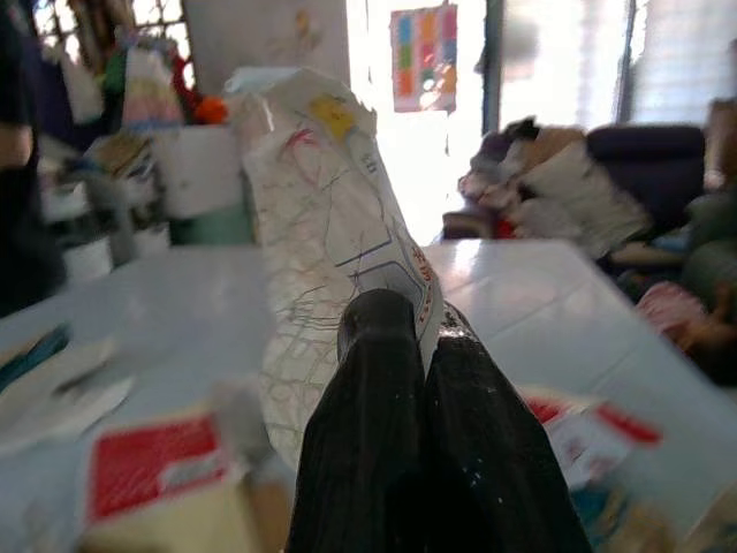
- Compared with the spot at x=302, y=154, is the spot at x=559, y=342 closer to the camera?
- no
- Is it the case that the spot at x=346, y=320 is closer to the camera than the spot at x=610, y=371?
- yes
- Can you tell how far the spot at x=191, y=519 is from the camera in centimetres?
- That's 27.0 cm.
- distance from camera to the spot at x=583, y=280 in centimetres?
- Roughly 66.2 cm from the viewpoint.
- What distance separates the spot at x=71, y=517 from the camera in centimetres?
- 28.5 cm.
